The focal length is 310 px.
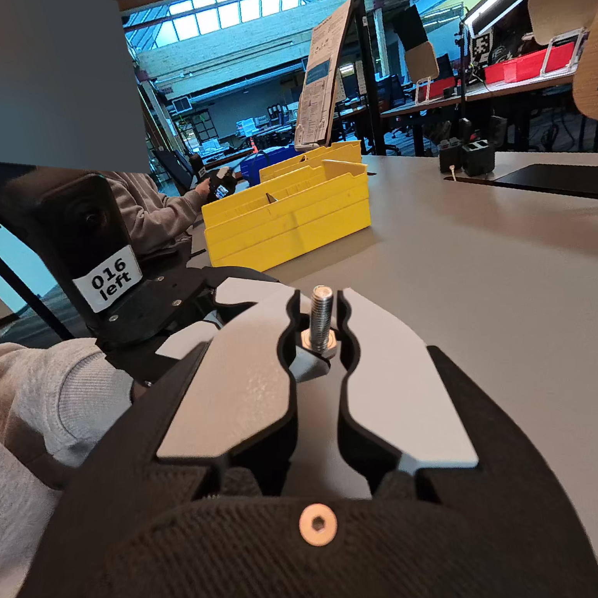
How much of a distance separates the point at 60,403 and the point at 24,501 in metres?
0.07

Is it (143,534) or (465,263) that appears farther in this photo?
(465,263)

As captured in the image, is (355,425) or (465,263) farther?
(465,263)

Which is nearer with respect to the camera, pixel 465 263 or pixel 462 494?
pixel 462 494

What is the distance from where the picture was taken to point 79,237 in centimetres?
17.4

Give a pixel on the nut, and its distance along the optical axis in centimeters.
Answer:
(331, 342), 15.0 centimeters

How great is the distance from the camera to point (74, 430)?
0.835 feet

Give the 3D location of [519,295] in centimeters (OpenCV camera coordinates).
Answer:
(21.6, -0.3, 28.8)

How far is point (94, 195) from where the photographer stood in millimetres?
173

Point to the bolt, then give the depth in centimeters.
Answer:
(320, 316), 13.6 centimeters

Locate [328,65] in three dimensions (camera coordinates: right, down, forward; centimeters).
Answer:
(11.6, -84.0, 115.3)

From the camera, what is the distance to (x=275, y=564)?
0.148ft

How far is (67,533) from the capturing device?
5.4cm

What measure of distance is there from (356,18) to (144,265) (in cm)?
134.0

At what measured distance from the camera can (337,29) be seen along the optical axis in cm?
111.0

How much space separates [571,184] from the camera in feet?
1.48

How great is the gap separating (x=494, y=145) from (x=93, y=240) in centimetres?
69.5

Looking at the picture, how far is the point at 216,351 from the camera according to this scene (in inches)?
3.68

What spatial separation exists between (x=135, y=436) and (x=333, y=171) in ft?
2.12
